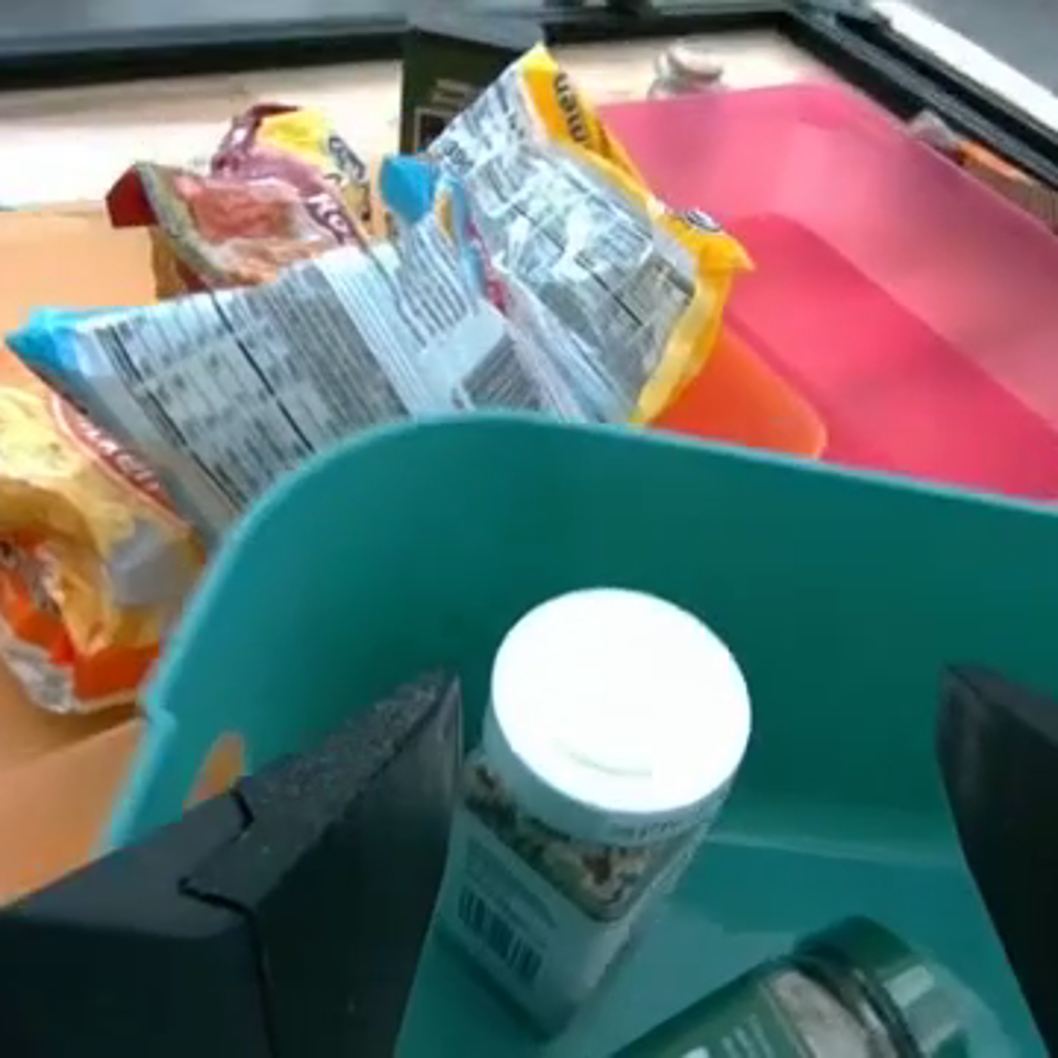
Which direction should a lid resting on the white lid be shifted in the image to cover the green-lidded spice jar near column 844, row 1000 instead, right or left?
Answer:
right
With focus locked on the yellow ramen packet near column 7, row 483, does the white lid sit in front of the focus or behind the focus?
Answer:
in front of the focus
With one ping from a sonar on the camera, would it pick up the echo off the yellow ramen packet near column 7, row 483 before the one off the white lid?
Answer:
no
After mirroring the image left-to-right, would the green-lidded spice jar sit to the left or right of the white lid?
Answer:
left
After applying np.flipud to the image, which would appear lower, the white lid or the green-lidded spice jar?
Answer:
the white lid
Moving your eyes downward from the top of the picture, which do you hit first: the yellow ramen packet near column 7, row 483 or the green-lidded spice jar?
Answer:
the yellow ramen packet
